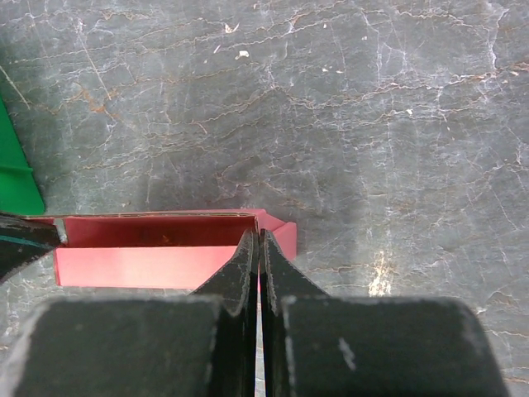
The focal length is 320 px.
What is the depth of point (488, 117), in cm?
20.6
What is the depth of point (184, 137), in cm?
25.7
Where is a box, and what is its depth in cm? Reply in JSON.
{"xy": [145, 250], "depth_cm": 16.8}
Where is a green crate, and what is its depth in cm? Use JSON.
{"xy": [21, 198], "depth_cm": 26.4}
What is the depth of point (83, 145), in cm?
28.1
